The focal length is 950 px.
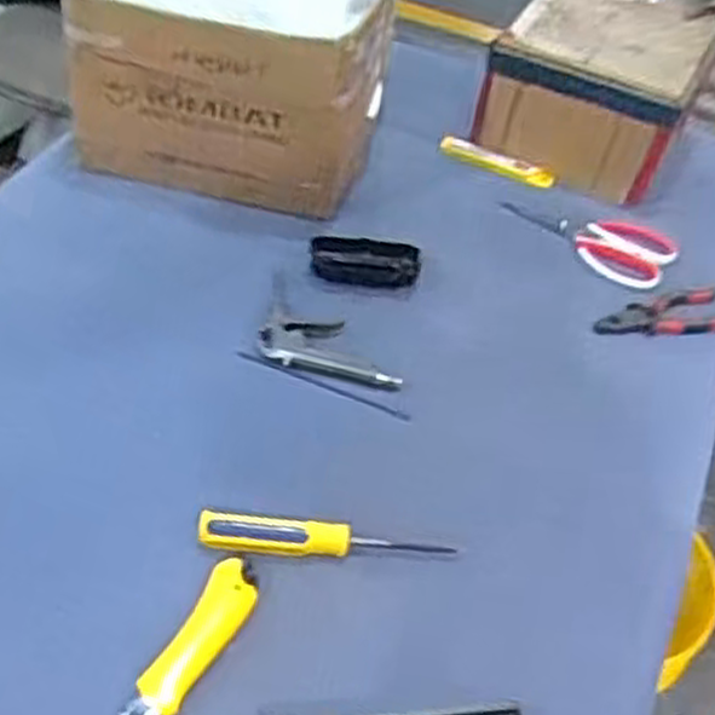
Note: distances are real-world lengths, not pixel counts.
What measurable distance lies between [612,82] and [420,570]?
1.948 ft

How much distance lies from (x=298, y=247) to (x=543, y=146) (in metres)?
0.352

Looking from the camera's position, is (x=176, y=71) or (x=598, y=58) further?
(x=598, y=58)

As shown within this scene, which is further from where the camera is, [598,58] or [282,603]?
[598,58]

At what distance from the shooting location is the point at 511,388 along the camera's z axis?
91.4cm

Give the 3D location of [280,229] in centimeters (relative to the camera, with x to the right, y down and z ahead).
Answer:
(-8.2, -13.2, 101.6)

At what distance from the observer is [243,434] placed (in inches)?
33.15

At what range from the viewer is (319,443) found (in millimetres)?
841

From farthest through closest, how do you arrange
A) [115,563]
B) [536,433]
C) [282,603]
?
[536,433], [115,563], [282,603]

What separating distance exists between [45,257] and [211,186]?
206mm

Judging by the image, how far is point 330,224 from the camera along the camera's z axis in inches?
39.95

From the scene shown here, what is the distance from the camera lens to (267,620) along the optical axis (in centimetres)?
67.6

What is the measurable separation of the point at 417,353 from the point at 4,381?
38.3cm

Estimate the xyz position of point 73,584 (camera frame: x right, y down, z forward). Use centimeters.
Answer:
(-24.9, 19.8, 79.6)

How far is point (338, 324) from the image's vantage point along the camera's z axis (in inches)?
35.86

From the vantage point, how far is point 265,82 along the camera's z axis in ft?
3.136

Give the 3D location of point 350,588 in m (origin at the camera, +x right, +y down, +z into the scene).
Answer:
(-0.005, 0.177, 0.717)

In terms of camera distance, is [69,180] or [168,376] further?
[69,180]

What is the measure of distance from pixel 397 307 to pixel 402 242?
0.082 meters

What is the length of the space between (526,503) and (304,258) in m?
0.330

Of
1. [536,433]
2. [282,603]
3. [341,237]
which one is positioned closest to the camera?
[282,603]

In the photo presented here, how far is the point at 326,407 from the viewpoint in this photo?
850mm

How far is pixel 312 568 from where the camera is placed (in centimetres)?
71.1
